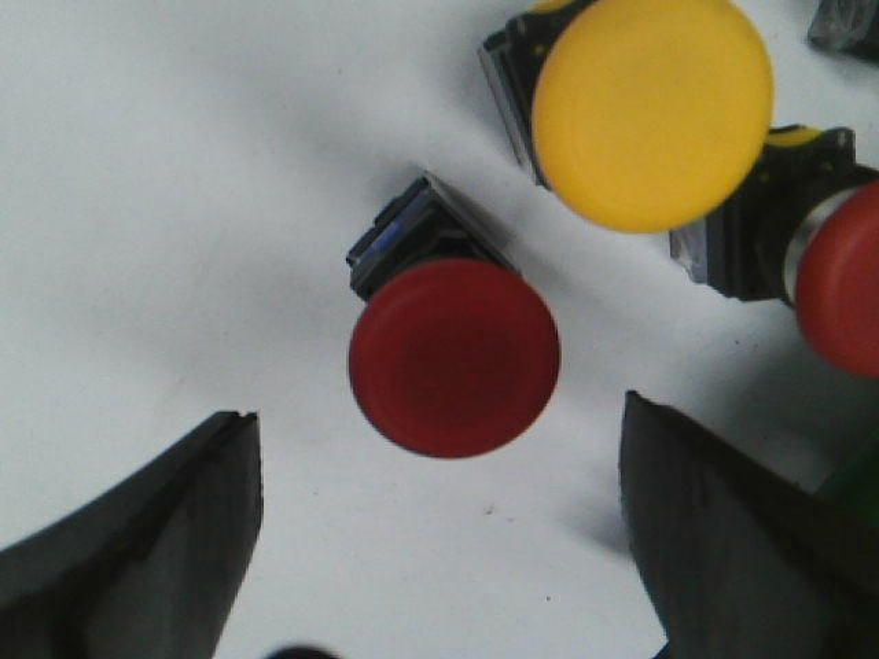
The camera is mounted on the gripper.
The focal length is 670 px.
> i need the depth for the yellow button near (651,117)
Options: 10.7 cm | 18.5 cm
10.7 cm
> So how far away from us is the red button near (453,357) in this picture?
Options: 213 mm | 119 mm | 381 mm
119 mm
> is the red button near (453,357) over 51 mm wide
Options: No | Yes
No
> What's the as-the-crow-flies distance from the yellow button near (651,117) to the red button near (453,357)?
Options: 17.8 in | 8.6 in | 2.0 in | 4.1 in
2.0 in
